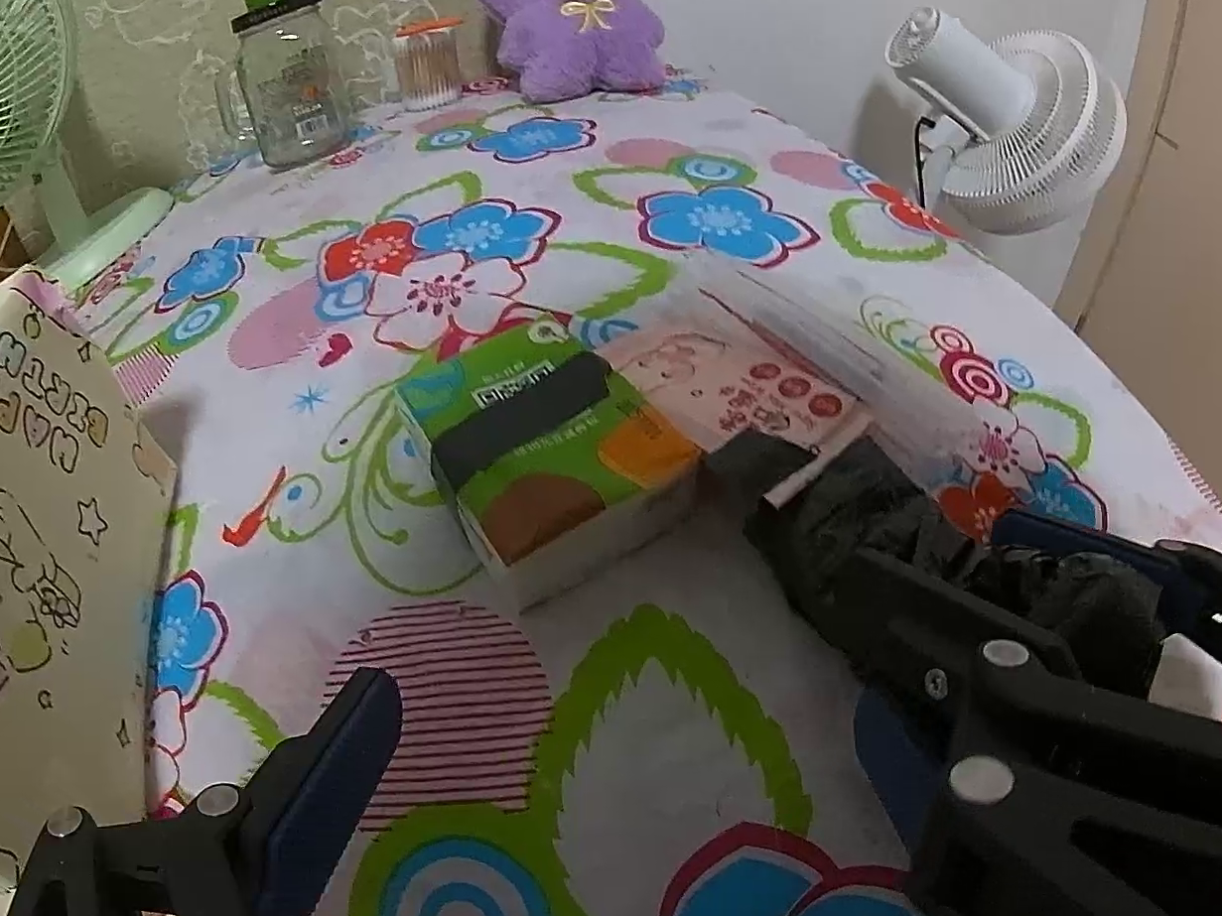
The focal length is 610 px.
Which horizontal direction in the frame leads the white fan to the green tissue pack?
Left.
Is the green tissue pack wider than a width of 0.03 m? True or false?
True.
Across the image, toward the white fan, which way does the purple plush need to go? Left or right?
Right.
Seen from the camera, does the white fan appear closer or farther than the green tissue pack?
Farther.
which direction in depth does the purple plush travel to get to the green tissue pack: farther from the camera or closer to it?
Closer.
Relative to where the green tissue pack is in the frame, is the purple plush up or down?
Up.
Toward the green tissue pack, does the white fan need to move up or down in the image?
Down.
